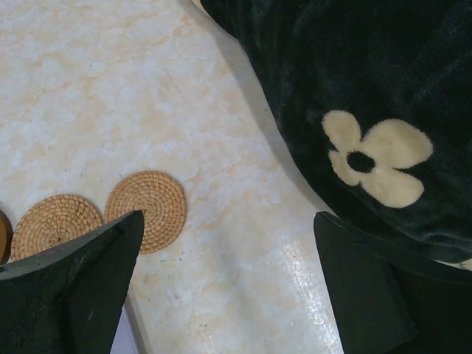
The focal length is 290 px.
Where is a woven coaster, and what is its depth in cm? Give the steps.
Position in the image: (60, 219)
Edges: (13, 237), (93, 205)
Span in pixels = √((93 − 13)² + (237 − 205)²) = 86 px
True span ≈ 9.8 cm
Depth = focal length × true span / span in pixels = 290 × 9.8 / 86 = 33.0 cm
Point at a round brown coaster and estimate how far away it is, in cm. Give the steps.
Position in the image: (155, 193)
Edges: (120, 182), (179, 235)
Span in pixels = √((179 − 120)² + (235 − 182)²) = 79 px
True span ≈ 9.9 cm
Depth = focal length × true span / span in pixels = 290 × 9.9 / 79 = 36.3 cm
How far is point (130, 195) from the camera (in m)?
0.347
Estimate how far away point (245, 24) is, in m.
0.319
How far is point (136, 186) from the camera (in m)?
0.351
